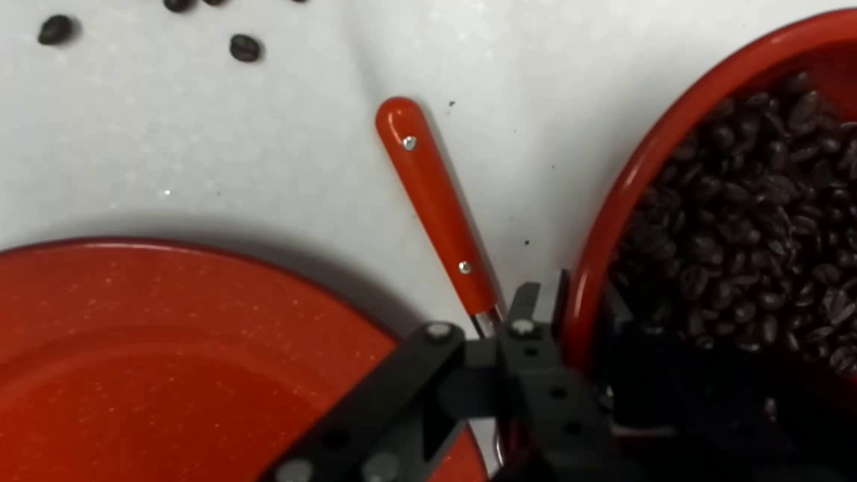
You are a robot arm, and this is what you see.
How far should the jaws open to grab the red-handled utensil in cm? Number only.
1.6
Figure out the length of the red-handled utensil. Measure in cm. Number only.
8.6
